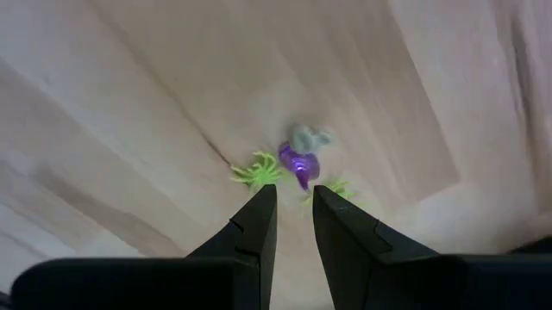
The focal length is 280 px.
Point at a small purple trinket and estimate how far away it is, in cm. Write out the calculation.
Pixel: (302, 164)
Endpoints: (290, 171), (311, 153)
Apparent size = √((311 - 290)² + (171 - 153)²) = 28 px
Real size ≈ 1.3 cm
Depth = focal length × real size / apparent size = 280 × 1.3 / 28 = 13.0 cm
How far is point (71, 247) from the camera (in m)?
0.162
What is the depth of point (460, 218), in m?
0.162
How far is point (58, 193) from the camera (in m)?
0.142
